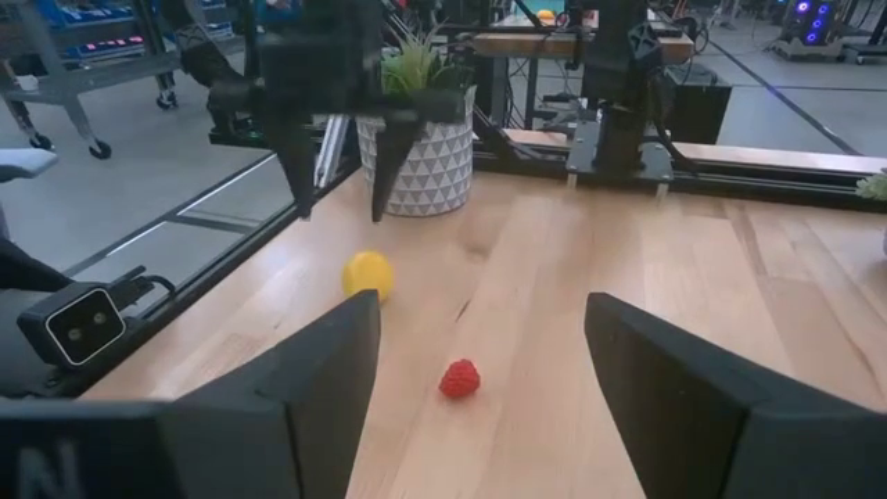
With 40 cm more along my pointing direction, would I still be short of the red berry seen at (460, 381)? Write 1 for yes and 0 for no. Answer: 0
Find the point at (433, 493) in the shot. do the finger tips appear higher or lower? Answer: higher
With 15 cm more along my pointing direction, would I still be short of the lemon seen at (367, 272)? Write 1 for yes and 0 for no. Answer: 1
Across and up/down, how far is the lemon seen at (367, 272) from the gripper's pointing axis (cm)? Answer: left 7.1 / down 9.3
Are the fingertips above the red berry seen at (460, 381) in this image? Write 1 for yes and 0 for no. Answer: 1
